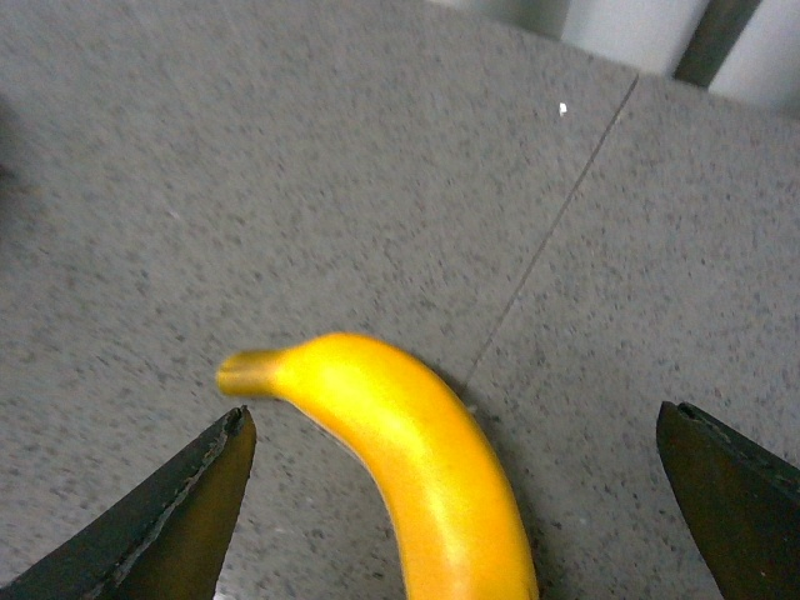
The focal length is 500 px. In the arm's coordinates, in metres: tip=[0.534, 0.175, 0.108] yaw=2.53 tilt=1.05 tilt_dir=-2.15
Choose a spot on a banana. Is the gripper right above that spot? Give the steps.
Banana: pixel (434, 468)
Spot straight below the gripper: (435, 467)
Offset right in the image ≈ 0.000 m
Offset up in the image ≈ 0.000 m
Image right, in the arm's axes = (cos(yaw), sin(yaw)) = (cos(2.53), sin(2.53)) = (-0.819, 0.574)
Image up, in the arm's axes = (-sin(yaw), cos(yaw)) = (-0.574, -0.819)
Move = offset right × image right + offset up × image up = 0.000 × (-0.819, 0.574) + 0.000 × (-0.574, -0.819) = (0.000, 0.000) m
New position = tip + move = (0.534, 0.175) + (0.000, 0.000) = (0.534, 0.175) m
Length of the move = √(0.000² + 0.000²) = 0.000 m
Lined up (within 0.02 m)? 0.000 < 0.02, so yes
